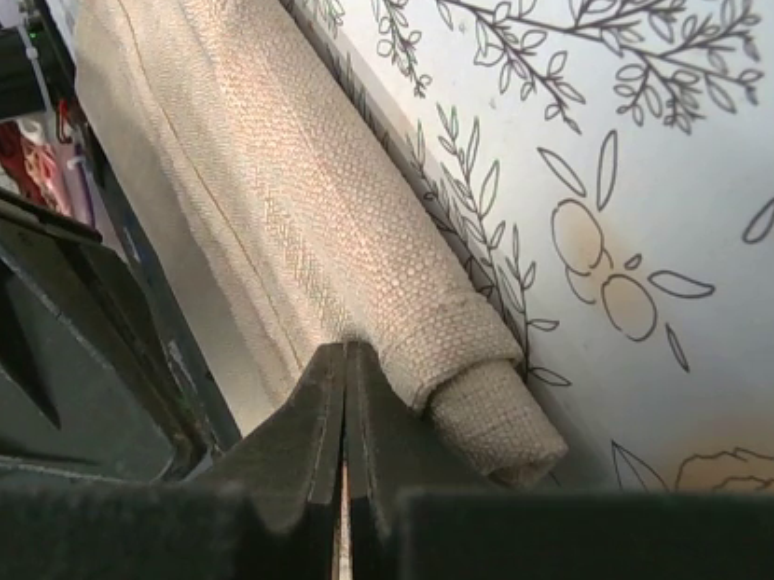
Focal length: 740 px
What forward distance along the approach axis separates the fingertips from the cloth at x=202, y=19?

1.9 inches.

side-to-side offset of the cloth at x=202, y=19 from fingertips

1.1 inches to the left.

